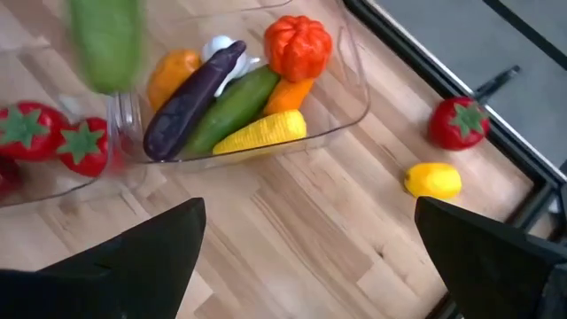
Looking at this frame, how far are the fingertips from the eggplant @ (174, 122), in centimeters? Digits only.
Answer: 24.3
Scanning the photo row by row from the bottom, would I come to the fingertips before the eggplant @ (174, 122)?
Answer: yes
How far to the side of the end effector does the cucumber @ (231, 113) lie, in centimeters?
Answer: left 8.0
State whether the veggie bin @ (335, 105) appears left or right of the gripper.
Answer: right
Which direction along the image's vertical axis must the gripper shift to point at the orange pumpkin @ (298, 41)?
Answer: up
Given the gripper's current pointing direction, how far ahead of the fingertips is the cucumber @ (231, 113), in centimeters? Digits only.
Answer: 25.2
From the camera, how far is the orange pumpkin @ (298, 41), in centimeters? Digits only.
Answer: 32.0
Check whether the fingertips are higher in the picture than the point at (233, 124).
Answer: no
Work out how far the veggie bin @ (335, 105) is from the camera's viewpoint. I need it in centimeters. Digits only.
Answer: 40.5
